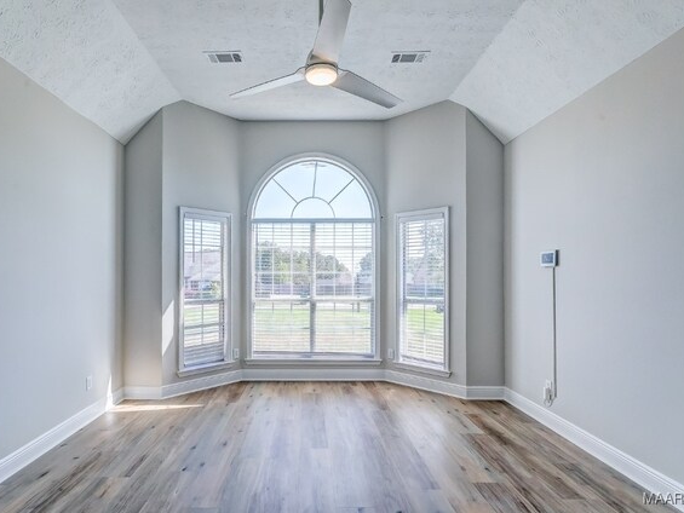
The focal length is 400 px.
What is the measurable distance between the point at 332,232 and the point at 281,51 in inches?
87.6

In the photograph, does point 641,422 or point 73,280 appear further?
point 73,280

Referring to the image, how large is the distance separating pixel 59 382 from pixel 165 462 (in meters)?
1.18

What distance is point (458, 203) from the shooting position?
447cm

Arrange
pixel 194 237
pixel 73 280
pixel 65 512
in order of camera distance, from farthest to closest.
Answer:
pixel 194 237
pixel 73 280
pixel 65 512

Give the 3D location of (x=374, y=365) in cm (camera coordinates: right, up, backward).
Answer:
(40, -135, -498)

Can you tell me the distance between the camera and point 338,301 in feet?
16.5

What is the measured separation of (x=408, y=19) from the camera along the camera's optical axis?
10.1ft

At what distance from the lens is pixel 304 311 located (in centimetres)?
504

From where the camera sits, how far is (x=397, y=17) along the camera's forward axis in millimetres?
3044

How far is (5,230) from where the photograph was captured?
2645 mm

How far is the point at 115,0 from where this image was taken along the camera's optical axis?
9.08 ft

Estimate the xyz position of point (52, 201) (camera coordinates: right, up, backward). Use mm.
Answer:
(-2300, 437, -3147)

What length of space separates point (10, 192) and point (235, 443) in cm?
244

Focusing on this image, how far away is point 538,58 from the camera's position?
3.23 m

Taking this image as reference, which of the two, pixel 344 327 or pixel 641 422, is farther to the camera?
pixel 344 327

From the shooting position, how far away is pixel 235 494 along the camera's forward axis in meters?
2.48

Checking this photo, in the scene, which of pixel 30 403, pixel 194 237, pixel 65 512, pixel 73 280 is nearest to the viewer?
pixel 65 512

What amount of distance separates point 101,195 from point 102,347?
4.90 ft

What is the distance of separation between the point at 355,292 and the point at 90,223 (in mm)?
2955

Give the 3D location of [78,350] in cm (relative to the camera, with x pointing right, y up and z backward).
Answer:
(-232, -82, -348)

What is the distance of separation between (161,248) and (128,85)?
162 cm

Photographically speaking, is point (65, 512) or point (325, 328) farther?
point (325, 328)
